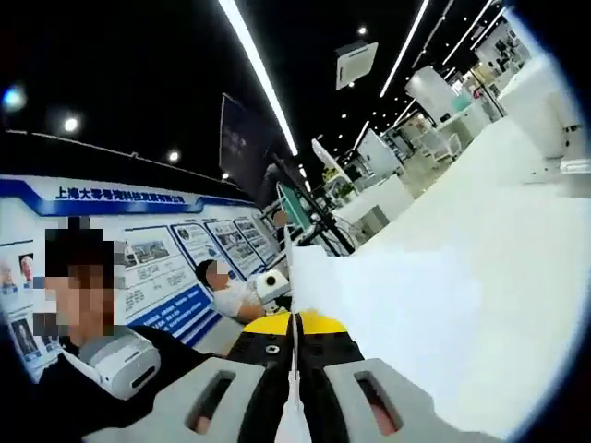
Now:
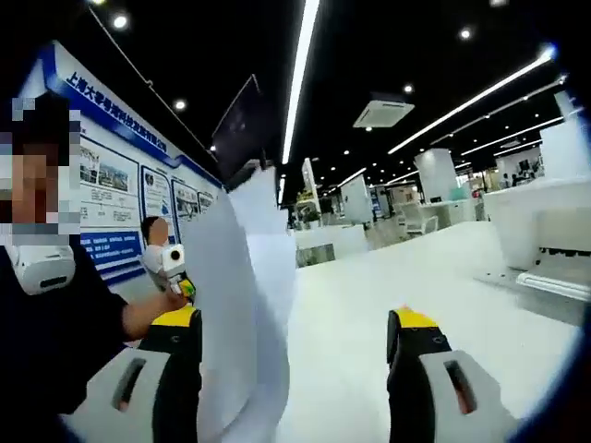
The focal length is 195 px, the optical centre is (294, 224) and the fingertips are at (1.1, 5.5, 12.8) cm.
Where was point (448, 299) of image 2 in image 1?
[512, 213]
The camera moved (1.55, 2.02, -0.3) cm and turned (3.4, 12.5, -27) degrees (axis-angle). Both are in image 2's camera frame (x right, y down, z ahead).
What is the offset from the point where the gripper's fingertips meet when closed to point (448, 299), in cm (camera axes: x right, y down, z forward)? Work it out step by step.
Match in image 1: (512, 213)
Lens distortion: too large to triangulate
Depth ≈ 20.9 cm
Right of the camera ≈ 23.1 cm
Down from the camera ≈ 11.3 cm
From the fingertips = (right, down, depth) − fingertips = (23.1, 11.3, 20.9) − (1.1, 5.5, 12.8) = (22.0, 5.8, 8.1) cm
Would the fingertips close on that exact spot? no
